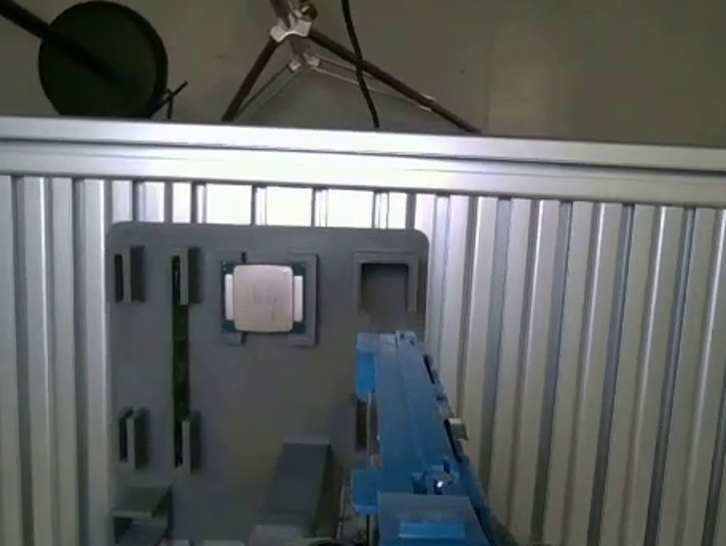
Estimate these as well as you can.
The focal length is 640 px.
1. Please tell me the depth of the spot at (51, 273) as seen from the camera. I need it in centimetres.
41.3
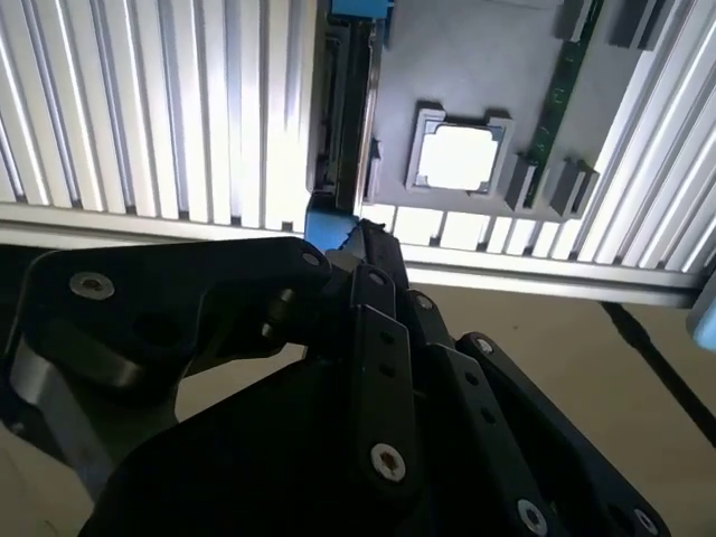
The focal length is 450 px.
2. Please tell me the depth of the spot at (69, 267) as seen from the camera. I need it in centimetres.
7.7
